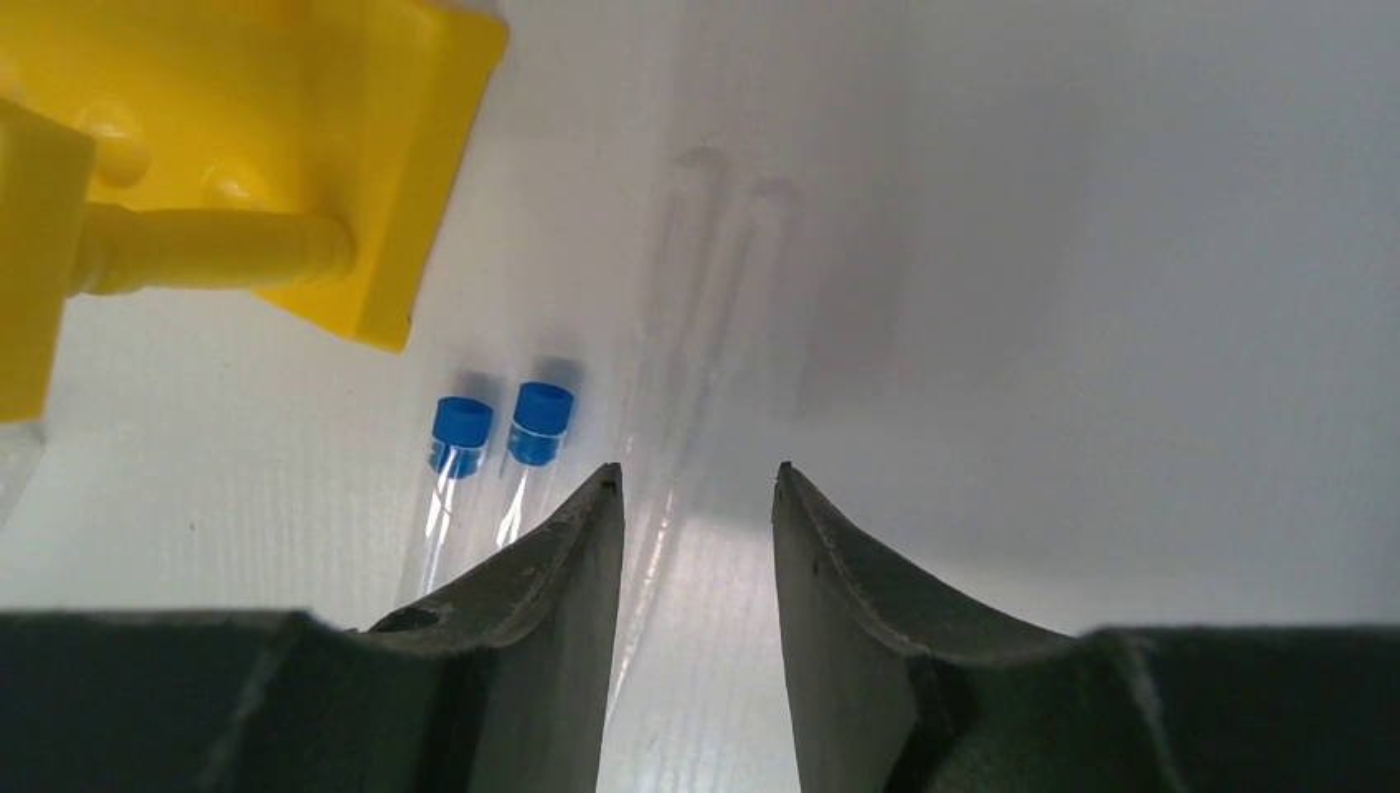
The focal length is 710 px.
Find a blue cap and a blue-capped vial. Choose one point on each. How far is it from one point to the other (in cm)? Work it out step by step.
Blue cap: at (547, 400), depth ≈ 16.0 cm
Blue-capped vial: at (439, 541), depth ≈ 18.0 cm
Offset across the image ≈ 4.8 cm
Depth offset = 18.0 − 16.0 = 2.0 cm
Distance = √(offset across the image² + depth offset²) = √(4.8² + 2.0²) = 5.2 cm
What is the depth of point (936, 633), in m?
0.068
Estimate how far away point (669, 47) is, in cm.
14.8
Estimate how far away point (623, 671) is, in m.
0.180
